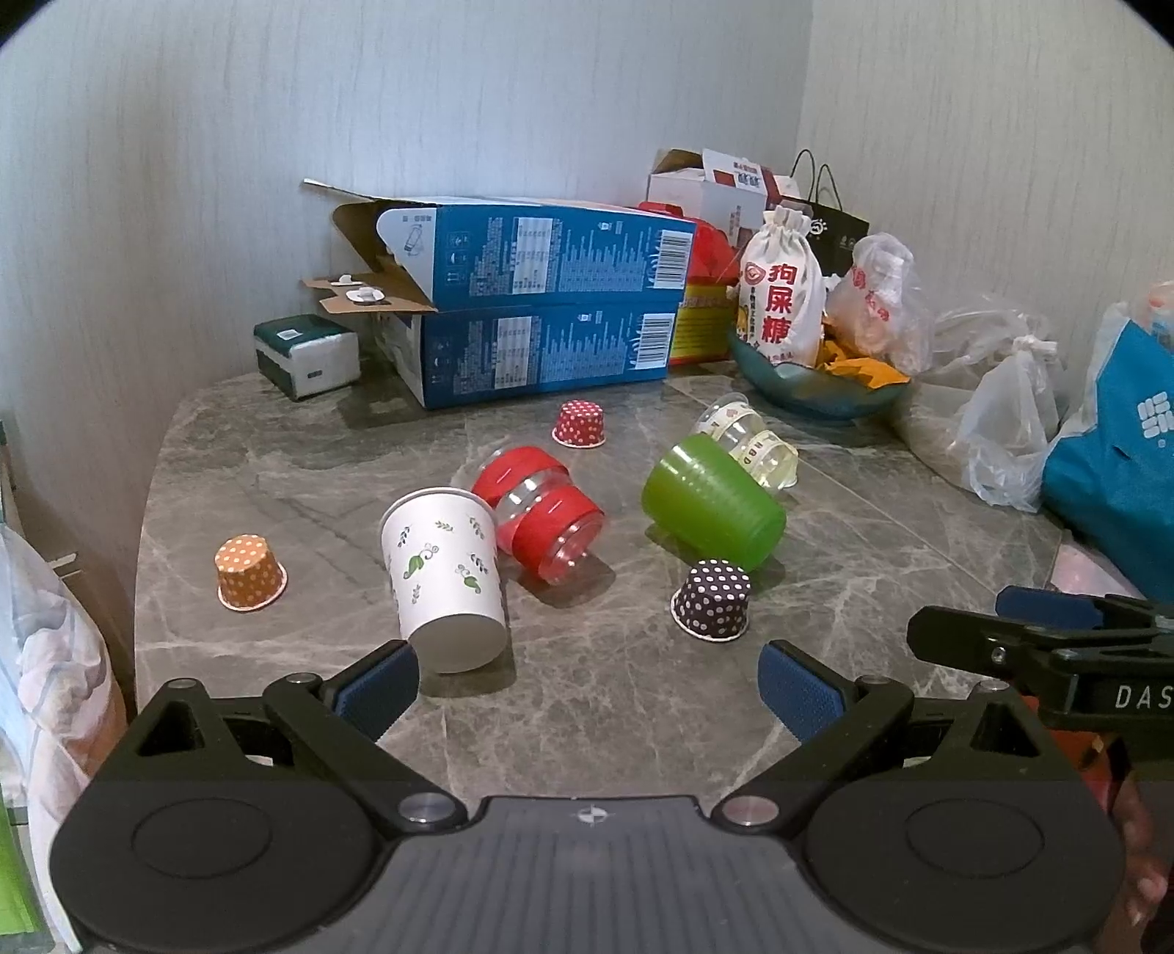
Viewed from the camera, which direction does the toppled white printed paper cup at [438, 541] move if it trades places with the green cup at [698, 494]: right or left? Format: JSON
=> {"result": "right"}
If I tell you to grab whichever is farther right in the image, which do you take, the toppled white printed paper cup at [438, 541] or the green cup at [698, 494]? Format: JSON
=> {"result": "the green cup"}
